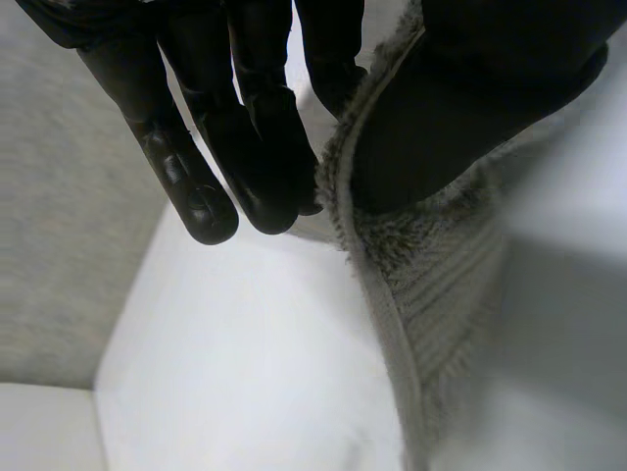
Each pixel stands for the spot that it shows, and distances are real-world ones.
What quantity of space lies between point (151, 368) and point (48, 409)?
21.7 cm

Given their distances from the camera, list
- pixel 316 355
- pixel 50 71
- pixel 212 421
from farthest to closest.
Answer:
pixel 50 71 > pixel 212 421 > pixel 316 355

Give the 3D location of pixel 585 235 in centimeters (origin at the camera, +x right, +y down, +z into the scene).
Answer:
(13.5, -0.2, 19.0)

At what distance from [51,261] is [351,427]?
58.2cm

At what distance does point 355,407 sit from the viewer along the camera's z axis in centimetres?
23.4

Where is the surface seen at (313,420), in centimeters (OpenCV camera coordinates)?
(0.0, 12.0, 25.4)

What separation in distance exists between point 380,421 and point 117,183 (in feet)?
1.925

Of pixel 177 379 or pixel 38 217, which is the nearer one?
pixel 177 379

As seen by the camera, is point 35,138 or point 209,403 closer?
point 209,403

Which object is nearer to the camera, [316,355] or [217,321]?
[316,355]

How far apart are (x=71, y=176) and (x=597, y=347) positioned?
0.678 m

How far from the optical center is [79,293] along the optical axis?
63.6cm

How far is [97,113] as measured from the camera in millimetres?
599

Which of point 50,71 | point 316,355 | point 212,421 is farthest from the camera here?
point 50,71

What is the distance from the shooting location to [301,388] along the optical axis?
27.3cm

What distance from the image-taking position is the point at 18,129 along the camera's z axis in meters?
0.549

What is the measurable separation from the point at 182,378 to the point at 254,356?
13.8cm

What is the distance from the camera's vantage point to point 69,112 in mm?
579

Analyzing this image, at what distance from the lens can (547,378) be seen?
17.8 cm

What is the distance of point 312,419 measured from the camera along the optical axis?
0.256m

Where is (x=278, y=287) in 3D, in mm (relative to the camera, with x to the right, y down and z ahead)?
(-31, 42, 337)

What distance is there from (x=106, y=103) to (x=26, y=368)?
1.457ft

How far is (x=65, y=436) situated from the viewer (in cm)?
52.8
